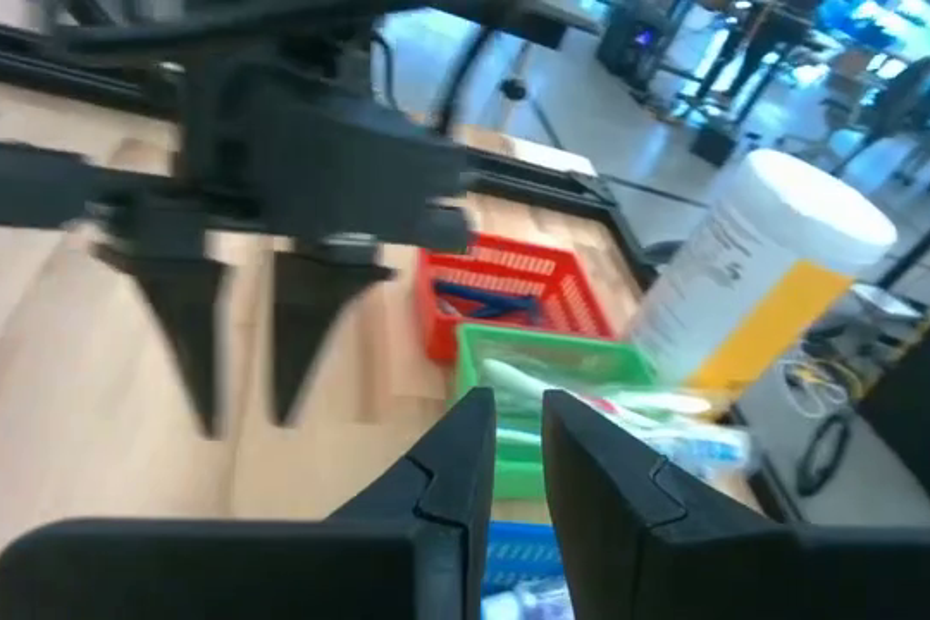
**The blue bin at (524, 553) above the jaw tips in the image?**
No.

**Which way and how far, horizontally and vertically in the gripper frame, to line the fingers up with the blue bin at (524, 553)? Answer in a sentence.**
Move the gripper 14 mm to the right and 165 mm down.

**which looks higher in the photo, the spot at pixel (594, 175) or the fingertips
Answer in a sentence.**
In the photo, the spot at pixel (594, 175) appears higher than the fingertips.

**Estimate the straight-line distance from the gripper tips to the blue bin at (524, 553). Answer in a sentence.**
From the fingertips, the distance to the blue bin comes to 213 mm.

